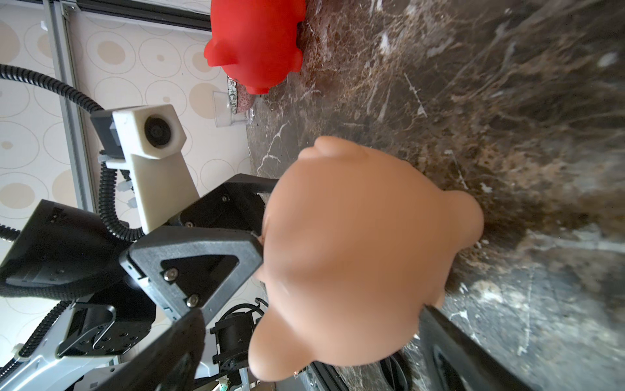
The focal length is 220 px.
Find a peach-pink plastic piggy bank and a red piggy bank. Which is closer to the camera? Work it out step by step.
Peach-pink plastic piggy bank: at (365, 232), depth ≈ 8.8 cm
Red piggy bank: at (252, 48), depth ≈ 24.4 cm
Depths: 8.8 < 24.4
Answer: peach-pink plastic piggy bank
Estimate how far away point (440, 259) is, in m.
0.09
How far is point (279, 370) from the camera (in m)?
0.10
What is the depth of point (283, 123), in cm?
37.6
